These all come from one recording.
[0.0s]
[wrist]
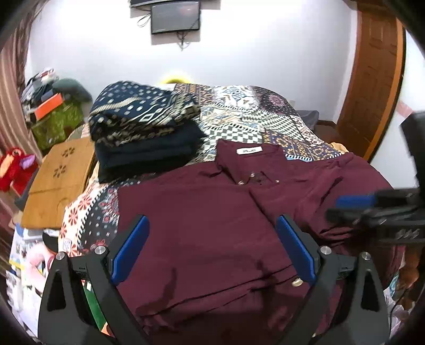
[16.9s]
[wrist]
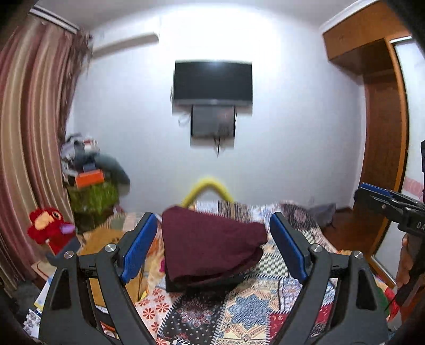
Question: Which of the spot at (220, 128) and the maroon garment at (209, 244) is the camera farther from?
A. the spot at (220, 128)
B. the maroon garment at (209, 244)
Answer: A

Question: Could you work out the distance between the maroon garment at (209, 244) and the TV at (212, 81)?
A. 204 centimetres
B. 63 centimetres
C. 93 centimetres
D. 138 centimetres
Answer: D

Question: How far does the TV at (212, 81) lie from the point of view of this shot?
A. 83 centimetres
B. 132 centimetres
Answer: B

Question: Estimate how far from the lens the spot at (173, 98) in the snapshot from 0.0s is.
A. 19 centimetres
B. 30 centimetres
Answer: B

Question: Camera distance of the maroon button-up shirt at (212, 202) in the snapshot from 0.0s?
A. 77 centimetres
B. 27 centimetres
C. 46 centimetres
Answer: B

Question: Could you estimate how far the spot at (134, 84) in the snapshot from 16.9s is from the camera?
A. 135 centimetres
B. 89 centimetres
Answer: A

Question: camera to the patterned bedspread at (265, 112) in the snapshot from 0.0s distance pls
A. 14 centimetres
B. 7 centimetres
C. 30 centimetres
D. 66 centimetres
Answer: D

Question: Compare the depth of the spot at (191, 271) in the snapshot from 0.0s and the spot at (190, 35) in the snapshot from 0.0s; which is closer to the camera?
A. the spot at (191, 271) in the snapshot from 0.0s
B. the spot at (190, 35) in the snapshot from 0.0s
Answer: A

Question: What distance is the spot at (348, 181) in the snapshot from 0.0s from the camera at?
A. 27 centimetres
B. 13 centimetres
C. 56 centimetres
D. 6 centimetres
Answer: A

